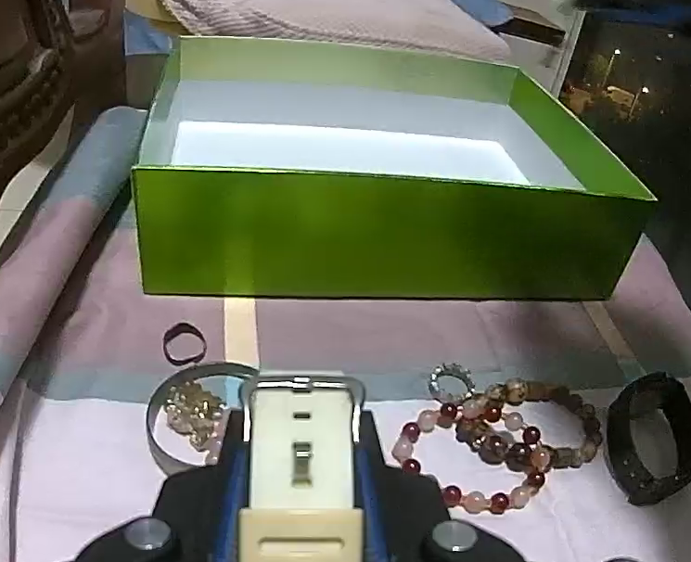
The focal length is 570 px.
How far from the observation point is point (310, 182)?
0.243 meters

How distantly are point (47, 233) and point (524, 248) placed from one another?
0.237 meters

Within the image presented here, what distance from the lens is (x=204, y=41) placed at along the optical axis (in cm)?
38.0

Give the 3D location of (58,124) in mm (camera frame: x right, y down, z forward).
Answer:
(-152, -85, 270)

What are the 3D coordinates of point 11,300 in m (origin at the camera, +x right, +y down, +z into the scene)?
(-0.134, 0.008, 0.201)

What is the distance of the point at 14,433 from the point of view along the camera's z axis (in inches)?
7.23

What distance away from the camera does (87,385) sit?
0.221 meters

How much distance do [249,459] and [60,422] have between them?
5.48 inches

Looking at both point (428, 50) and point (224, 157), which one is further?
point (428, 50)

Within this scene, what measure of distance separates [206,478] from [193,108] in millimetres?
367

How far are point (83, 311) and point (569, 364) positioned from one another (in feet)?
0.811

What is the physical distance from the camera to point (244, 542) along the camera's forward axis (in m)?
0.092

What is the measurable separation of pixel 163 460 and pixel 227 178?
11.8cm

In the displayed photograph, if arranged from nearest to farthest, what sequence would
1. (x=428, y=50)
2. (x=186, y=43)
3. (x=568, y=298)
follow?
(x=568, y=298), (x=186, y=43), (x=428, y=50)

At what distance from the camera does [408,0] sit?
57.3 centimetres

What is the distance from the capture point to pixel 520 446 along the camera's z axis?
22.5cm

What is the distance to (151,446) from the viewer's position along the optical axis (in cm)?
20.3

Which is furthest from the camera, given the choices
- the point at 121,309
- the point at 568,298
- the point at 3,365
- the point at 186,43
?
the point at 186,43

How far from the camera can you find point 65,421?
0.205m

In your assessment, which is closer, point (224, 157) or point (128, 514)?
point (128, 514)

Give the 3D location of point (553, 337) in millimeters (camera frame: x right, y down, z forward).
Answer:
(114, 30, 296)

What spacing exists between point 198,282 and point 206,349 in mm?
37

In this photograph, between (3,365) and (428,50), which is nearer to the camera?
(3,365)
